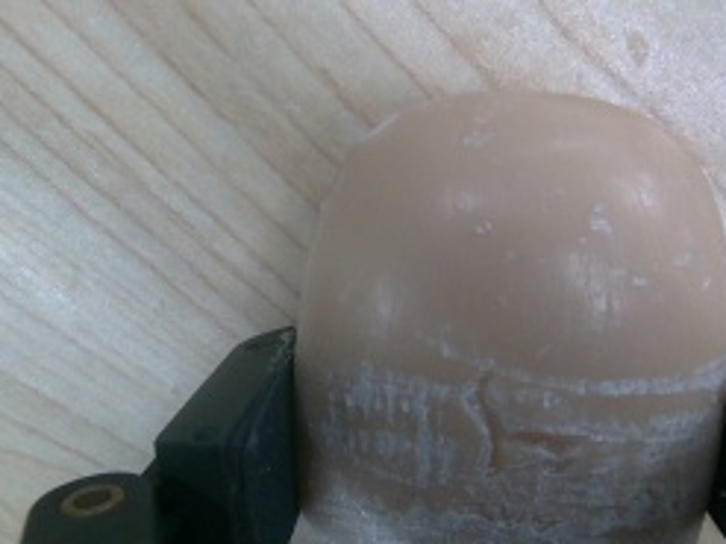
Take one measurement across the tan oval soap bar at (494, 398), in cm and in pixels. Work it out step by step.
Real size ≈ 5.1 cm
Endpoints: (298, 398), (721, 398)
Apparent size = 721 − 298 = 423 px
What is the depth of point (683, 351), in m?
0.071
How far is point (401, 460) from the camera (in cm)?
7.3
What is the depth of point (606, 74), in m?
0.088
